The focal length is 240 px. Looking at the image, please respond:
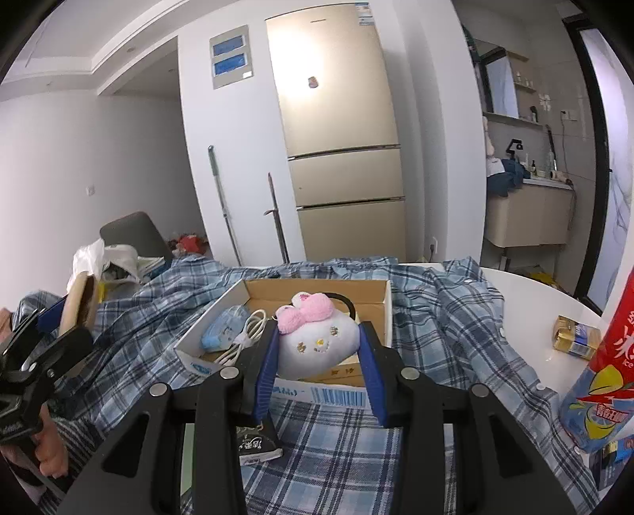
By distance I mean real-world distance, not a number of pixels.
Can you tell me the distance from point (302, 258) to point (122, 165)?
7.828 feet

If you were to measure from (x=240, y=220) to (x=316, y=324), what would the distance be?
5.918ft

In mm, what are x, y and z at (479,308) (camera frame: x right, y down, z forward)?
(194, 53, 239)

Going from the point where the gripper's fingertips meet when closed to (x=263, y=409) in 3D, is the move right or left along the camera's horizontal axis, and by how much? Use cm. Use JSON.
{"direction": "left", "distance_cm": 1.8}

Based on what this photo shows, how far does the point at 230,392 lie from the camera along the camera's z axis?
0.07 m

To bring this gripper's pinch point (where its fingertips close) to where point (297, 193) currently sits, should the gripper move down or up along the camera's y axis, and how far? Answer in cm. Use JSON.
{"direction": "up", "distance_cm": 37.4}

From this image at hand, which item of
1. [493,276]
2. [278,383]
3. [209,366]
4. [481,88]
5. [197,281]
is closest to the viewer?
[278,383]

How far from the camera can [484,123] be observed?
2.919 feet

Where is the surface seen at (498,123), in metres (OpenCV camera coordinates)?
(1.276, -0.990, 1.128)

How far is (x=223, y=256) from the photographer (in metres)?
1.94

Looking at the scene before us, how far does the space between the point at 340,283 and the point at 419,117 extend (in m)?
1.48

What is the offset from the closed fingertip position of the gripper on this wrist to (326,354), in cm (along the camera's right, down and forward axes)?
(0.3, 0.3, -2.7)

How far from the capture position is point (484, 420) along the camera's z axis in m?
0.05

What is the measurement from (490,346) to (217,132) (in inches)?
74.62

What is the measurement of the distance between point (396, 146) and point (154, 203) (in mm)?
2884

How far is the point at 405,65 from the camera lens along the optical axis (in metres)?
1.13

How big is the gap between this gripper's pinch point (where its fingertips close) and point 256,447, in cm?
12.6

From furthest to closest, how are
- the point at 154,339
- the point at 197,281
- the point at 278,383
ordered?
the point at 197,281 → the point at 154,339 → the point at 278,383

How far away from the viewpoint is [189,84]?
1313mm

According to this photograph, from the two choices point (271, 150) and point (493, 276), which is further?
point (271, 150)

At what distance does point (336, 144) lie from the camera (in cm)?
99.6

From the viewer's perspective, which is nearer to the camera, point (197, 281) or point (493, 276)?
point (493, 276)

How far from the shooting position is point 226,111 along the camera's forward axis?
1411 mm

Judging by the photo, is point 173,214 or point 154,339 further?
point 173,214

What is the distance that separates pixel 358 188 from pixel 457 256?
0.70 meters

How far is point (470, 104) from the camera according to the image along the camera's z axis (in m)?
0.84

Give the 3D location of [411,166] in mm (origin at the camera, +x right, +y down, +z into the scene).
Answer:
(638, -657, 1454)
